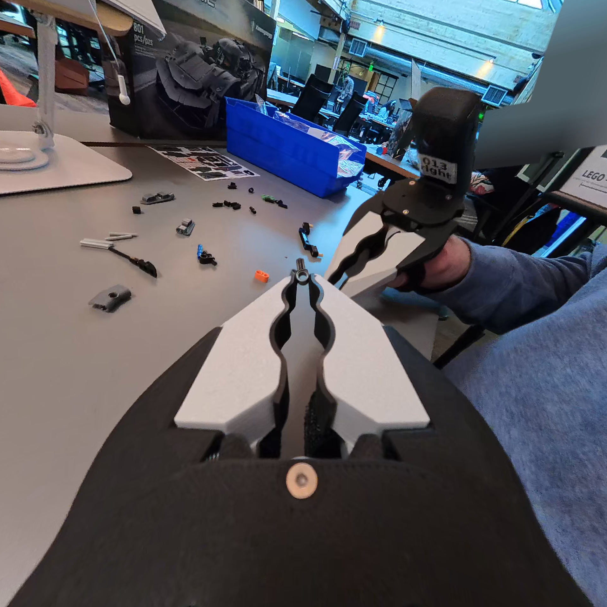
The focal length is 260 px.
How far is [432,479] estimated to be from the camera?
0.162 ft

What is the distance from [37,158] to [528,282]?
62.8 centimetres

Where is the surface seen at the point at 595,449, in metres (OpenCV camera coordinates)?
(0.162, 0.081, 0.142)

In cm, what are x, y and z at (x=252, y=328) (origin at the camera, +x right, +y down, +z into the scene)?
(-1.9, 0.9, 9.4)

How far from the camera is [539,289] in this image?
320 mm

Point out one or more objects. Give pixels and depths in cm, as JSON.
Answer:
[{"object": "sticker sheet", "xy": [203, 161], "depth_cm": 50.9}, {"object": "blue bin", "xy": [293, 147], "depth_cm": 53.2}, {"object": "grey table", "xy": [65, 345], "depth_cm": 17.1}]

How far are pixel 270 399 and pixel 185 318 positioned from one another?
174mm

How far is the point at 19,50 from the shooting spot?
3518 millimetres

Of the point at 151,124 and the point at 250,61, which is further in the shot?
the point at 250,61

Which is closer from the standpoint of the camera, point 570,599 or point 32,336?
point 570,599

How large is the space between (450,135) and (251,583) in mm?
257

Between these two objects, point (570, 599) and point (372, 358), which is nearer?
point (570, 599)

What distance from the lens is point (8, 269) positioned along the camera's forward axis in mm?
200

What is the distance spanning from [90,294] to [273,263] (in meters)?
0.18

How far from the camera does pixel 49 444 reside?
132mm

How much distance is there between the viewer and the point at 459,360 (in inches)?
11.46

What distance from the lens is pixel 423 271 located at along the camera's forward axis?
250 millimetres

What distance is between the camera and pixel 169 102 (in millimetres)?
508
